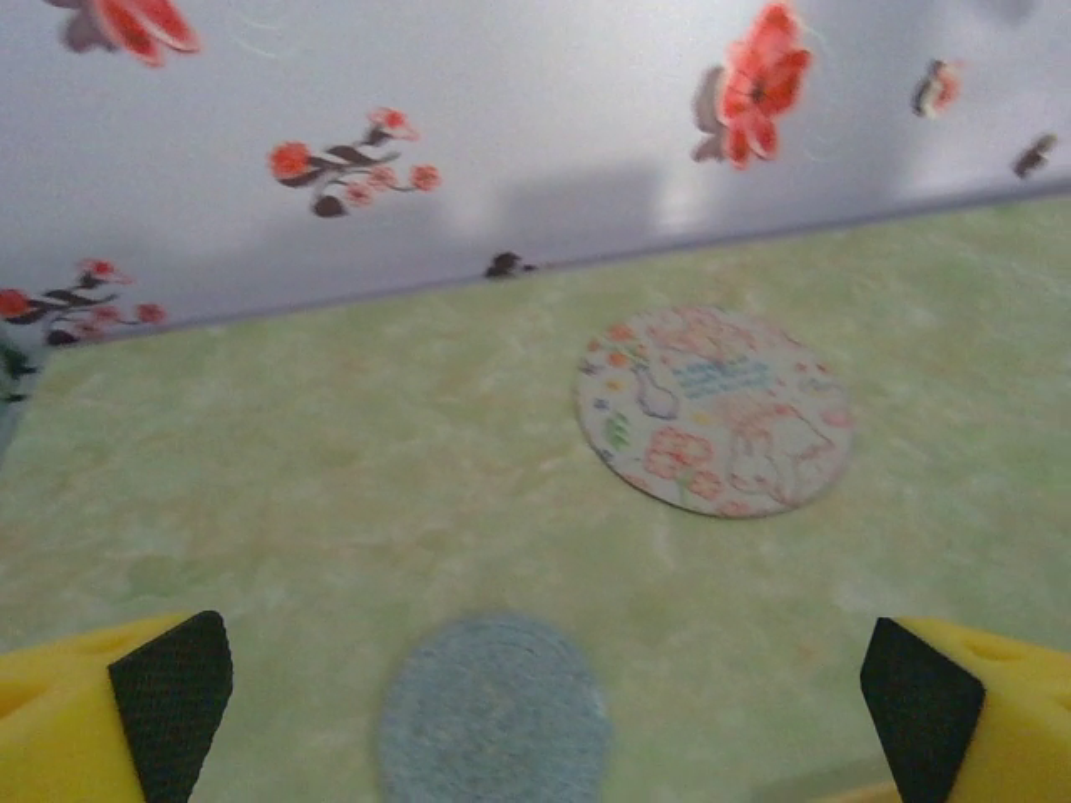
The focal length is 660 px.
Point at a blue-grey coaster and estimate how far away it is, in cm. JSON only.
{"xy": [492, 715], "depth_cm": 30.1}
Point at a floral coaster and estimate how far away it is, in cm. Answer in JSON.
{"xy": [705, 405], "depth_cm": 42.7}
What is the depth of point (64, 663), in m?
0.074
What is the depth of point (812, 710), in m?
0.300
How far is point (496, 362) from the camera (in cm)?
46.3
